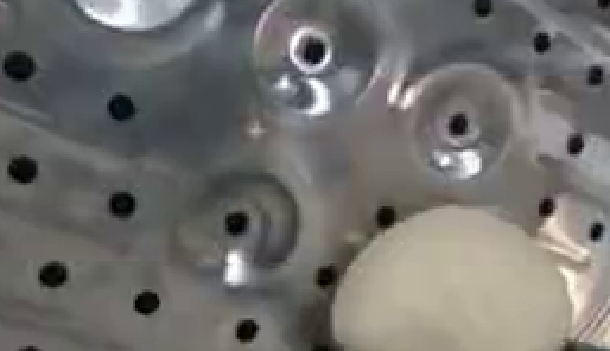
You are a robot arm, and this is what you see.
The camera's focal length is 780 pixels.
(1) In this picture, how far from the camera is the spot at (x=172, y=264) (inches)? A rough figure will do.
Solution: 9 in
(2) Work out how far the spot at (x=421, y=202) is from the camera's viewpoint. (Unit: inches) A rough figure will do.
Solution: 9 in
(3) Need depth of the spot at (x=5, y=162) from the camera. (Unit: inches) A rough figure will do.
Solution: 8 in
